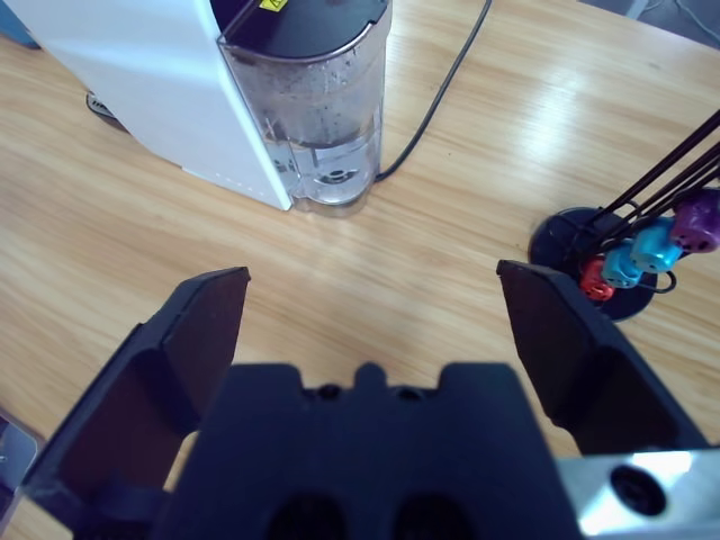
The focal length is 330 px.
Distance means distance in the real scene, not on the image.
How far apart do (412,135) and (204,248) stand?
0.242 metres

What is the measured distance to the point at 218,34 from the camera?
17.1 cm

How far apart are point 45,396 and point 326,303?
0.834ft

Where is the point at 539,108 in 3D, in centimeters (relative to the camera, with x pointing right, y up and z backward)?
(18.6, 19.4, -36.4)

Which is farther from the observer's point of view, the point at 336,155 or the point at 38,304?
the point at 38,304

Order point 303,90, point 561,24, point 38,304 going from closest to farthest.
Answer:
point 303,90, point 38,304, point 561,24

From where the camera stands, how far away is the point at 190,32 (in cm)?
16.9

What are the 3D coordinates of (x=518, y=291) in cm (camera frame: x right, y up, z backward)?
(4.8, -0.2, -10.9)

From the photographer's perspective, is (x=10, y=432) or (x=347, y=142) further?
(x=10, y=432)

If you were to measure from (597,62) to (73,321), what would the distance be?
617 millimetres

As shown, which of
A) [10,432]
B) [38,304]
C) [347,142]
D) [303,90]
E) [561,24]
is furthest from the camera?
[561,24]

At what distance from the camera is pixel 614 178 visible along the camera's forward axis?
33.5 centimetres

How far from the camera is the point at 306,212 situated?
0.331m

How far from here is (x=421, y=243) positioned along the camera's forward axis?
318 millimetres

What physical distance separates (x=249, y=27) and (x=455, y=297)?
9.44 inches

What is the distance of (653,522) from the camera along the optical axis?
41 millimetres

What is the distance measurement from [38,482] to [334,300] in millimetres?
256

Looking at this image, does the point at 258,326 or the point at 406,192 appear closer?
the point at 258,326

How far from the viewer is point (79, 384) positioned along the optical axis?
0.282 m

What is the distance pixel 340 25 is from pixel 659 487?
0.706 feet

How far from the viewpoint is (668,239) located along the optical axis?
0.657 ft

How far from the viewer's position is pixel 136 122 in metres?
0.294

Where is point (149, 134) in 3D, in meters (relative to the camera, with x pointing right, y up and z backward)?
(-0.204, 0.140, -0.307)
